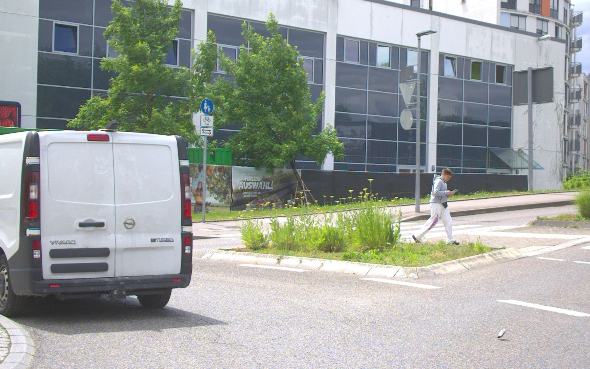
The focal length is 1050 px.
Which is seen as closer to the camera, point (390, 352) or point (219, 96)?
point (390, 352)

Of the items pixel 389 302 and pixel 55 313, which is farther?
pixel 389 302

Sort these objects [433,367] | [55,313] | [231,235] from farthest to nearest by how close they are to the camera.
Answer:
1. [231,235]
2. [55,313]
3. [433,367]

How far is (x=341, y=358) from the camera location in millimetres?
8787

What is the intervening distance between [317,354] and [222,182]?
27.0 meters

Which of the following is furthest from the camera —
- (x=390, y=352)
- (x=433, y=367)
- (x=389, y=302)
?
(x=389, y=302)

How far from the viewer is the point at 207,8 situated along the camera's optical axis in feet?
142

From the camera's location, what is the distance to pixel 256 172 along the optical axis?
36962 millimetres

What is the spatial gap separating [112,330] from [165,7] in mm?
24955

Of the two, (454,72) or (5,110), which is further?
(454,72)

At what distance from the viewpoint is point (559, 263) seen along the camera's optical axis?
1754cm

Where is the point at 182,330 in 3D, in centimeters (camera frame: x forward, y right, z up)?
(1020, -108, -144)

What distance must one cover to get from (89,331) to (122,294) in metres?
0.50

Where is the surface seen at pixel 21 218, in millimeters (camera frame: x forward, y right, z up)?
(10499, -2707, -372)

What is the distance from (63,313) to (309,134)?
92.4 ft

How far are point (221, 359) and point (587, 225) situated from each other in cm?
1727

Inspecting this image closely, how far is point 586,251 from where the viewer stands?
774 inches

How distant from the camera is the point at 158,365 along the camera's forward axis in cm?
836

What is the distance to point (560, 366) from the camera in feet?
28.0

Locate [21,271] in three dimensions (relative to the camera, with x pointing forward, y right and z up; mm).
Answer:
(10498, -2705, -897)

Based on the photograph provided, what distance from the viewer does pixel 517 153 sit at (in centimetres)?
6076

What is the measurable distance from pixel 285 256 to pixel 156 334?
7.80 metres

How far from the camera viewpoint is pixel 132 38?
32301 mm
